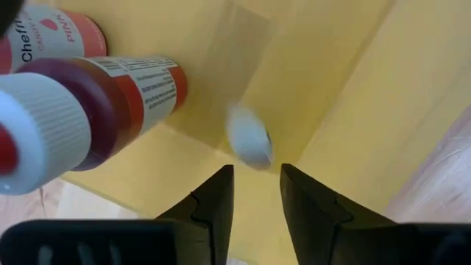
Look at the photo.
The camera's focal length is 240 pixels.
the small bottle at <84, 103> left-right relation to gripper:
left
